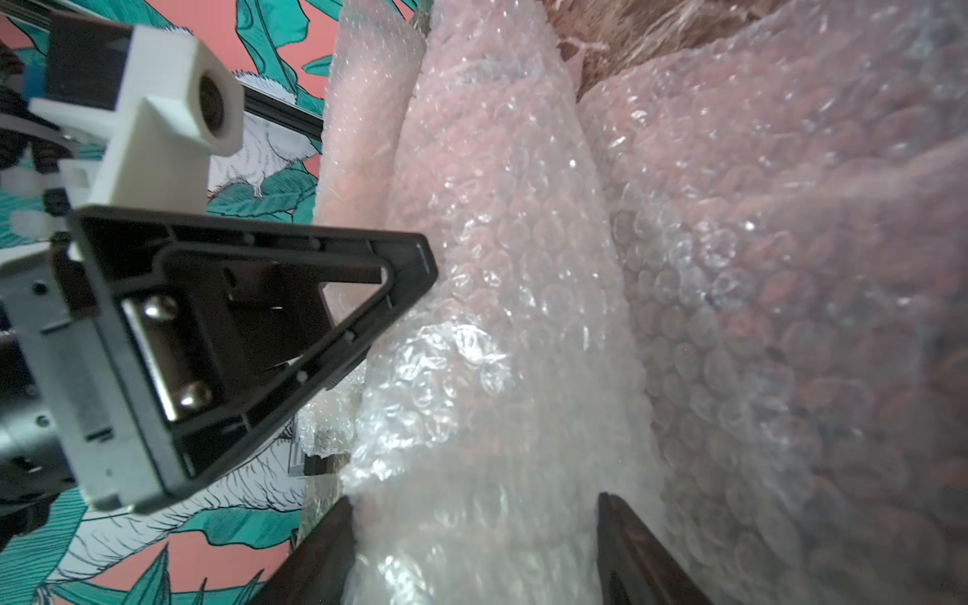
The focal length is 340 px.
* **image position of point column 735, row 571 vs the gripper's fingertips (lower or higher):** lower
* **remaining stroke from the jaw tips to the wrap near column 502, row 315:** 22 mm
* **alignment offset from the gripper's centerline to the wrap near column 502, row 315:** 6 mm right and 44 mm up
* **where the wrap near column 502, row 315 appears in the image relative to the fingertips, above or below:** above
